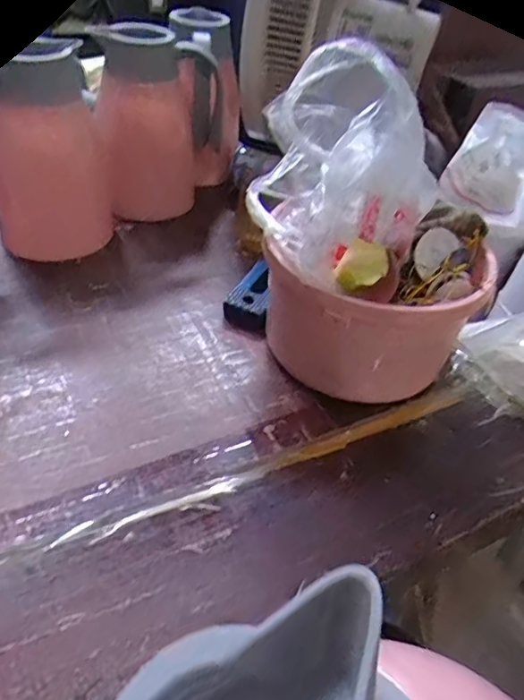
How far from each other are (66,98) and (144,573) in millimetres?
512

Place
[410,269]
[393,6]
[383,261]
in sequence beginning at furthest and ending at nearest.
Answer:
[393,6], [410,269], [383,261]

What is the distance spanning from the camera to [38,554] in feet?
1.328

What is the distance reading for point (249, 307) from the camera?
2.054 ft

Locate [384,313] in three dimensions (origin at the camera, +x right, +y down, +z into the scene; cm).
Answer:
(10.1, -3.0, 45.4)

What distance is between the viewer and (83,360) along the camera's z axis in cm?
56.6

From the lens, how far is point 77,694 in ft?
1.125

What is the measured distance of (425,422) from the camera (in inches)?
21.48

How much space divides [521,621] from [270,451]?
47.8 centimetres

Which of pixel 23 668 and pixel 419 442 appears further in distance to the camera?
pixel 419 442

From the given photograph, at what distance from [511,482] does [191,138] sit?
0.600 meters

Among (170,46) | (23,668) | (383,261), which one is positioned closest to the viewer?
(23,668)

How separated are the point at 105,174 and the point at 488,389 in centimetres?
54.2

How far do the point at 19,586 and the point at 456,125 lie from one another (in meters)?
1.861

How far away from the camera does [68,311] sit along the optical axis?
24.64 inches

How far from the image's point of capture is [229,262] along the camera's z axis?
0.726 meters

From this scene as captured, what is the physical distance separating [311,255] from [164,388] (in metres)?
0.198

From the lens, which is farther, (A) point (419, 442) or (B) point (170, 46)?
(B) point (170, 46)

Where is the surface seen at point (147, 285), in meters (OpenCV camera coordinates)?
(-0.139, -0.078, 0.675)

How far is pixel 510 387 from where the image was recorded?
59.1 centimetres

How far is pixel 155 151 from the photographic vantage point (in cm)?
75.6

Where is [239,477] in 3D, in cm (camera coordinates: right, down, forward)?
(-2.0, 11.0, 47.5)
